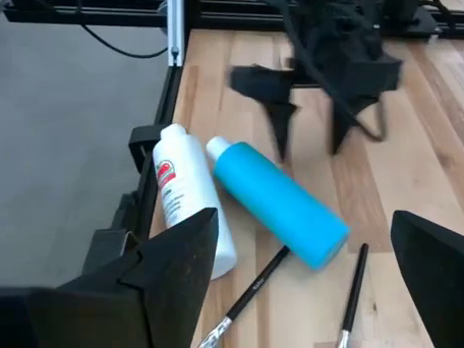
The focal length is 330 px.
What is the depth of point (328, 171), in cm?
37.3
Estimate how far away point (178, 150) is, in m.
0.323
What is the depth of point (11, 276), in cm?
107.4
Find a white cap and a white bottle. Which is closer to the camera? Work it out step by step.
White cap: at (219, 145), depth ≈ 32.8 cm
White bottle: at (185, 183), depth ≈ 29.6 cm
Depths: 29.6 < 32.8
Closer: white bottle
